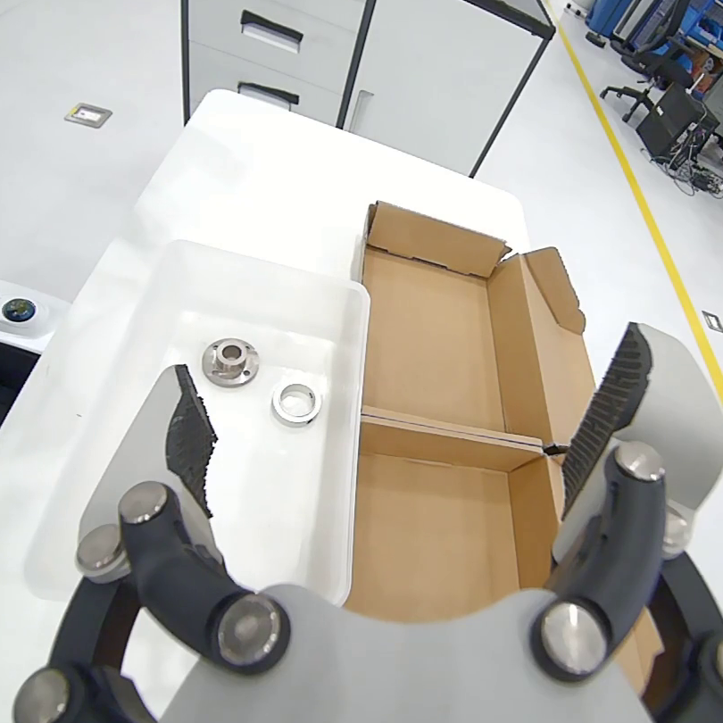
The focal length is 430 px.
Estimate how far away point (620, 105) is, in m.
3.76
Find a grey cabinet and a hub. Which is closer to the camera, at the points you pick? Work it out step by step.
Grey cabinet: pixel (364, 1), depth ≈ 87.2 cm
Hub: pixel (231, 363), depth ≈ 43.2 cm
Comparison: 43.2 < 87.2
Closer to the camera: hub
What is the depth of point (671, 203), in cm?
293.3
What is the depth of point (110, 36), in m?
1.83
